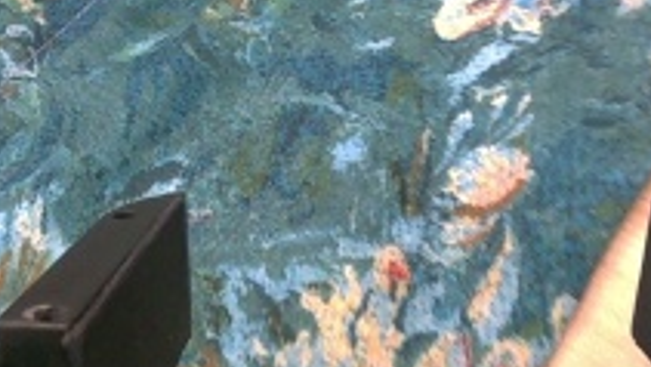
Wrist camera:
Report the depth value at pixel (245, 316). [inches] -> Around 5.7 inches.
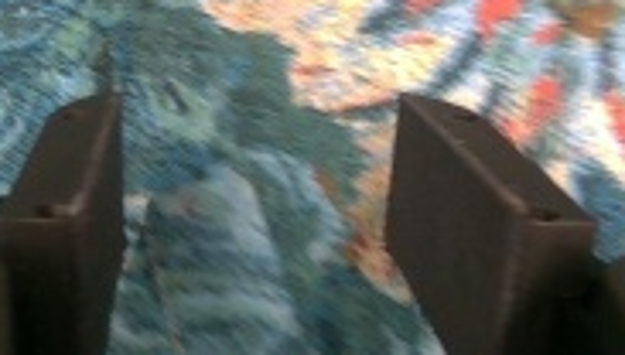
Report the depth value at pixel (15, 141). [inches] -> Around 4.8 inches.
